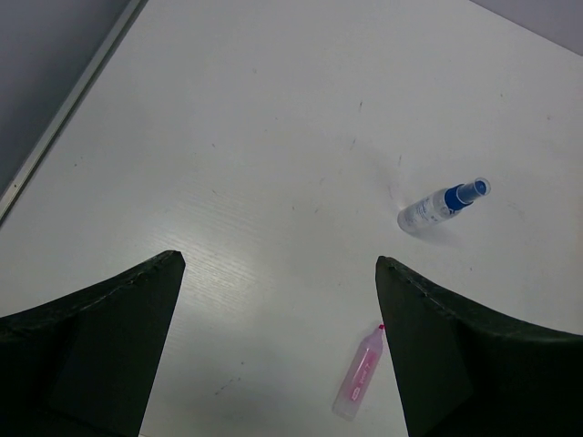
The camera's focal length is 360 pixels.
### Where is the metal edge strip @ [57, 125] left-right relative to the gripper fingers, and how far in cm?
left 25.3 cm

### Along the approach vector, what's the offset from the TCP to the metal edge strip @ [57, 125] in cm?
around 24.5 cm

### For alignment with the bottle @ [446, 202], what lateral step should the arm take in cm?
right 15.5 cm

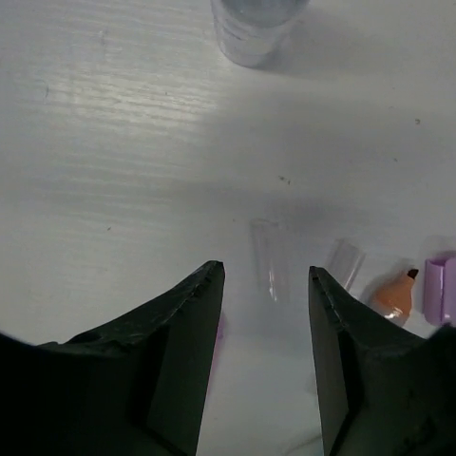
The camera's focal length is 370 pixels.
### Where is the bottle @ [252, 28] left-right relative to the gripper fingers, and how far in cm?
left 0.2 cm

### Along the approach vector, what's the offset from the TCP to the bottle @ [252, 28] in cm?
around 3.7 cm

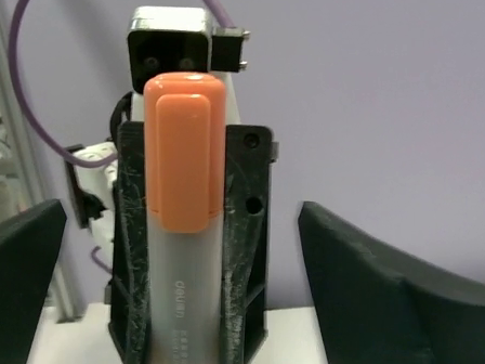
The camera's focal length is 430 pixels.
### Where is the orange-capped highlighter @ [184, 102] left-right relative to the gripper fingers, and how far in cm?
right 0.3 cm

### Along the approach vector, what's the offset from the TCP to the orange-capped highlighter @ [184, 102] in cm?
around 0.5 cm

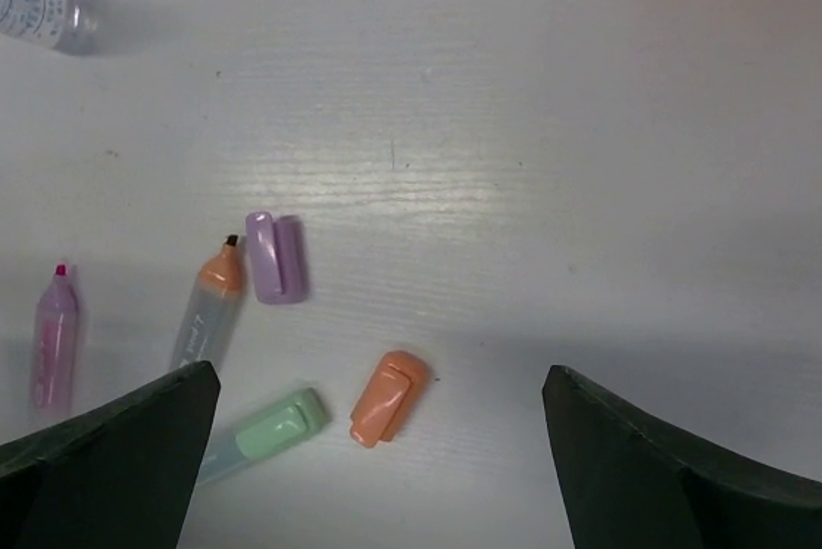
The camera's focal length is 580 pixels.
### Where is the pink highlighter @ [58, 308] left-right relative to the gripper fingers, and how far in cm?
left 19.3 cm

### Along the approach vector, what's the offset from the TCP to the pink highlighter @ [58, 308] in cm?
around 12.9 cm

